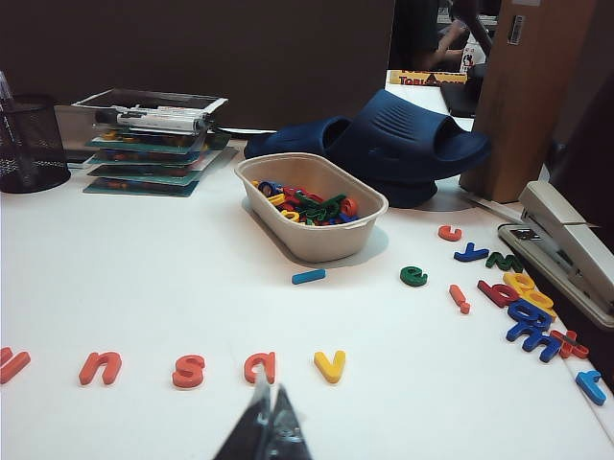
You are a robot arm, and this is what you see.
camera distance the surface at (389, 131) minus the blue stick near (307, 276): 110 millimetres
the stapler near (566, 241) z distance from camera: 383 millimetres
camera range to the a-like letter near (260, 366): 299 millimetres
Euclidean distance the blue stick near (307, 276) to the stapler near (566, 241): 228 millimetres
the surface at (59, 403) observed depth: 268 millimetres
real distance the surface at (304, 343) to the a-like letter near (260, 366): 38 millimetres
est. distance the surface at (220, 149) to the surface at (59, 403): 433 millimetres
